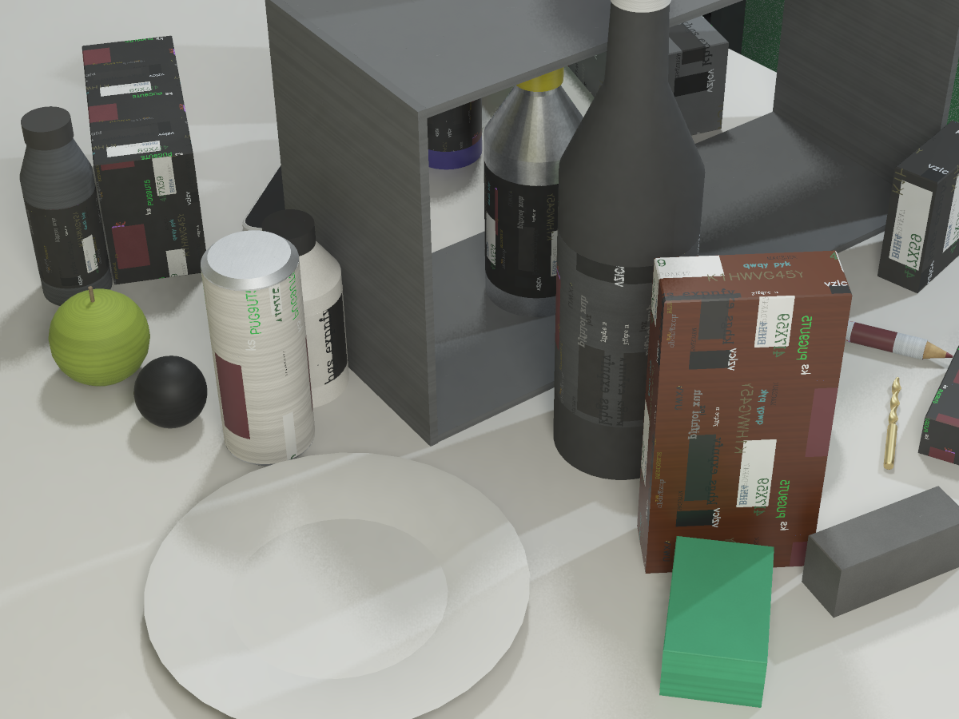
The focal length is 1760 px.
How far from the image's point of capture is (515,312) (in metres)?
1.12

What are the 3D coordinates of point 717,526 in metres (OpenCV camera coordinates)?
(0.125, 0.088, 0.927)

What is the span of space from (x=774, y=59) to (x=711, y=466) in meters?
2.08

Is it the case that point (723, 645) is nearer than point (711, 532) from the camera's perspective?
Yes

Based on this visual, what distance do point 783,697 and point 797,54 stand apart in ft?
1.79

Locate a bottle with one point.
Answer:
(61, 207)

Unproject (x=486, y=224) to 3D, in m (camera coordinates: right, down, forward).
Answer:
(0.004, -0.084, 1.100)

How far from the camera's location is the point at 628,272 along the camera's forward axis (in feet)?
2.99

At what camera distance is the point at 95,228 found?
3.657 feet

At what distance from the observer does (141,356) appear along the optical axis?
106.0 centimetres

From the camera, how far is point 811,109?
1268mm

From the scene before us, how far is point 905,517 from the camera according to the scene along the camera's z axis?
92.8cm

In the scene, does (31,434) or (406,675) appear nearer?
(406,675)

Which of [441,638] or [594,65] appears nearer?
[441,638]

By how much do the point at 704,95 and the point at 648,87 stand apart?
1.356ft

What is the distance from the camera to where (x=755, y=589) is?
89.1 centimetres

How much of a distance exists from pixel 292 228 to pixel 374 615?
0.753 feet

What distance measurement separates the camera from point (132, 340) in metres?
1.05
